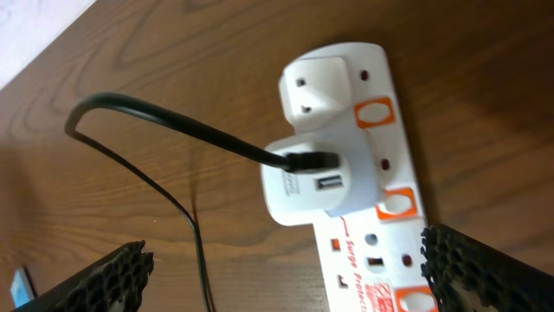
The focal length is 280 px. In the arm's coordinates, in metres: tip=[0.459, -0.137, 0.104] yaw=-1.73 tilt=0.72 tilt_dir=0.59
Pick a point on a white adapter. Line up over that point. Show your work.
White adapter: at (358, 200)
Going straight down, the gripper lands at: (348, 222)
Error right in the image ≈ 0.014 m
Error up in the image ≈ 0.015 m
Image right, in the arm's axes = (cos(yaw), sin(yaw)) = (cos(-1.73), sin(-1.73)) = (-0.159, -0.987)
Image up, in the arm's axes = (-sin(yaw), cos(yaw)) = (0.987, -0.159)
Move = error right * image right + error up * image up = 0.014 * (-0.159, -0.987) + 0.015 * (0.987, -0.159) = (0.013, -0.016) m
New position = tip + move = (0.459, -0.137) + (0.013, -0.016) = (0.472, -0.153) m
Length of the move = sqrt(0.013^2 + (-0.016)^2) = 0.021 m
Lined up before the move (within 0.02 m)? 0.021 >= 0.02, so no
